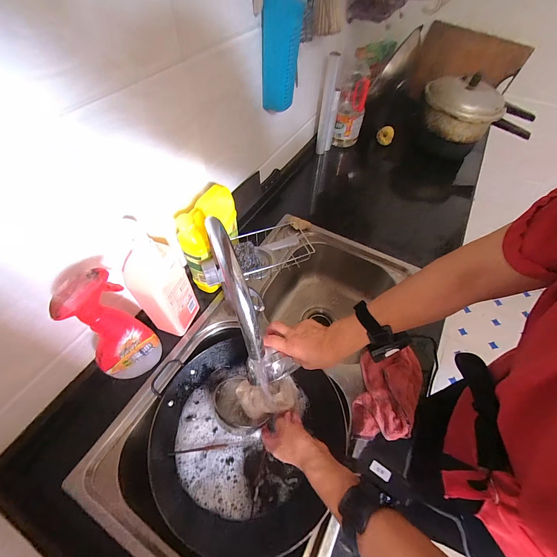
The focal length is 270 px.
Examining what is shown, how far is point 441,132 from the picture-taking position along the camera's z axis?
86.3 centimetres

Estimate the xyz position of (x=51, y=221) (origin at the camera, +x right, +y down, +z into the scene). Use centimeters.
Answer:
(-31.0, -7.8, 37.3)

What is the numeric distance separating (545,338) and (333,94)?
0.822m

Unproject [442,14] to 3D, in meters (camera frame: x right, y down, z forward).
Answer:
(0.501, -0.806, 0.837)

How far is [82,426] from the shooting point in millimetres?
498

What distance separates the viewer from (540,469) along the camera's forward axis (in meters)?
0.247

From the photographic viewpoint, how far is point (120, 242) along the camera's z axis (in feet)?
1.531

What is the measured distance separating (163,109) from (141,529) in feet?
2.138

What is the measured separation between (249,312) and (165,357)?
33.9 cm

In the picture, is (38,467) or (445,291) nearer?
(445,291)

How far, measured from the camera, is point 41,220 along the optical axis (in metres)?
0.361

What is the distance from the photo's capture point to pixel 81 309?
14.35 inches

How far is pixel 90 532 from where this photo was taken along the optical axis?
0.427 meters

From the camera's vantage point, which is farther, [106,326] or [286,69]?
[286,69]

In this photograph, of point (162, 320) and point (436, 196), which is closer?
point (162, 320)

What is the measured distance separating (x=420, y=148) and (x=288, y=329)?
0.902m

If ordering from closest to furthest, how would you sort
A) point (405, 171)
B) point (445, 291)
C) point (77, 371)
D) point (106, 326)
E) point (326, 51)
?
point (445, 291), point (106, 326), point (77, 371), point (326, 51), point (405, 171)

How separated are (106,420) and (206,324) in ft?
0.825

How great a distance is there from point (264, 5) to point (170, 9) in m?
0.200

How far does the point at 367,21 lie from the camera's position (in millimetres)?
738

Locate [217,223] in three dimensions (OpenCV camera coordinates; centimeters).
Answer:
(-8.8, -7.9, 39.6)

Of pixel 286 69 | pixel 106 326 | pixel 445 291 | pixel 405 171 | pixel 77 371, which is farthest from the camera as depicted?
pixel 405 171

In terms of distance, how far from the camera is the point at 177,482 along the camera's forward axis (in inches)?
18.87
